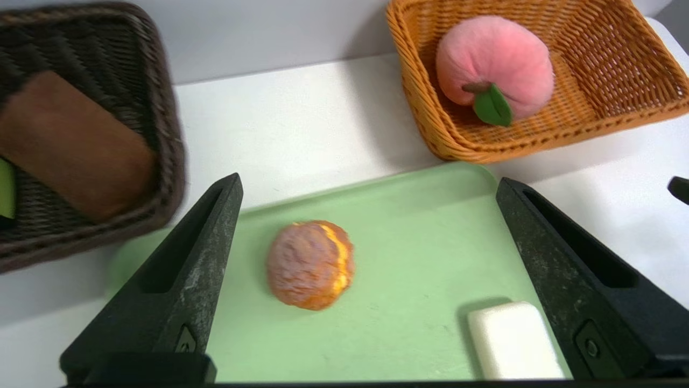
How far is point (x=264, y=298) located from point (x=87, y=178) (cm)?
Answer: 17.0 centimetres.
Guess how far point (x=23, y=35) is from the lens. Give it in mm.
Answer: 268 millimetres.
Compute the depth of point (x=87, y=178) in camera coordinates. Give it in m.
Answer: 0.265 metres.
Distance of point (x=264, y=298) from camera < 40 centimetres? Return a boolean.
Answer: True
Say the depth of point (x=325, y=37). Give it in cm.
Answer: 38.5 centimetres.
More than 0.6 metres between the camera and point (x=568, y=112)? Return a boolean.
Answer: False
